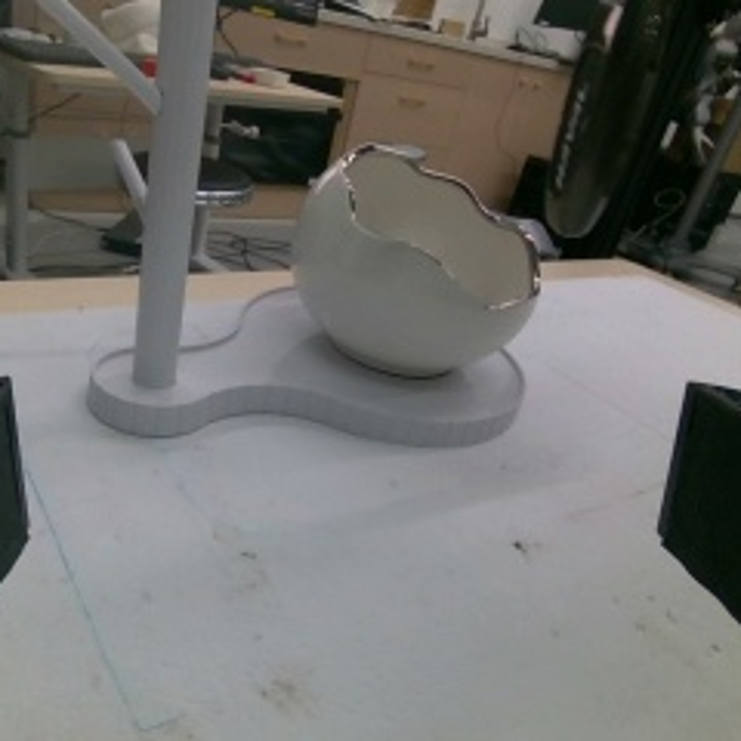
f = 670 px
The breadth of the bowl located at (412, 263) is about 123 mm.
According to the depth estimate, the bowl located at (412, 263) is 308 mm from the camera.
